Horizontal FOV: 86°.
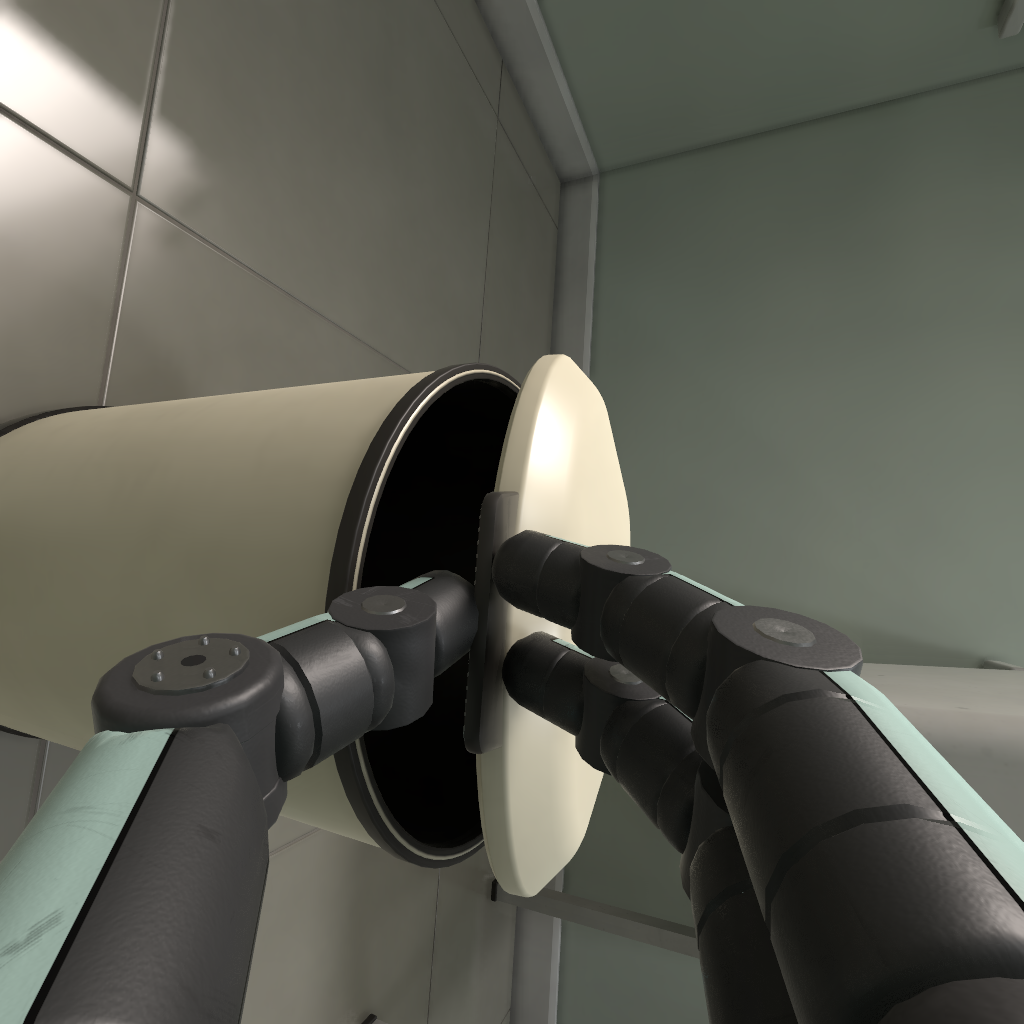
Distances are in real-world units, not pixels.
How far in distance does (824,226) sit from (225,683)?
1.420 meters

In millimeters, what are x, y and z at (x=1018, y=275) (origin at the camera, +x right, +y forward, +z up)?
(930, 1000, 434)

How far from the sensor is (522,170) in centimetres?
118.3

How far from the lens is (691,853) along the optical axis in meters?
0.100

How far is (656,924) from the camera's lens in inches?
37.79

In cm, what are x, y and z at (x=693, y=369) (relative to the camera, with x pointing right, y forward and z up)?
(40.6, 121.6, 31.8)

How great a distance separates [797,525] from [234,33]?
1125 mm

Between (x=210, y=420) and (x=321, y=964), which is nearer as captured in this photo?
(x=210, y=420)

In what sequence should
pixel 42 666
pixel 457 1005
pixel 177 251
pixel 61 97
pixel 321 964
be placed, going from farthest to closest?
pixel 457 1005, pixel 321 964, pixel 177 251, pixel 61 97, pixel 42 666

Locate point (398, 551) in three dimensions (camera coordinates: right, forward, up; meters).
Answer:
(-0.096, 0.460, -0.033)

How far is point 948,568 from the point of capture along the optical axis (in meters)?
0.981

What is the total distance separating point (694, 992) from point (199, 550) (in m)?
1.321

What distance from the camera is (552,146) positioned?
50.82 inches

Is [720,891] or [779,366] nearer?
[720,891]

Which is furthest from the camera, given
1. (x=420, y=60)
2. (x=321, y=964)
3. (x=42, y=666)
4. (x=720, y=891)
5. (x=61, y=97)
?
(x=420, y=60)

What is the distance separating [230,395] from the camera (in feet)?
1.013

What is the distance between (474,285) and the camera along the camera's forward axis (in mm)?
989

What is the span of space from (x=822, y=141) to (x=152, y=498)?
1.477m

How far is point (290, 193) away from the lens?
1.964 ft

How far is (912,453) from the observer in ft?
3.371

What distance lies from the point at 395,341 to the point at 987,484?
1055 millimetres

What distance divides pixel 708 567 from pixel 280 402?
1041mm

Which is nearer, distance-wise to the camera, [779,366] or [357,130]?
[357,130]
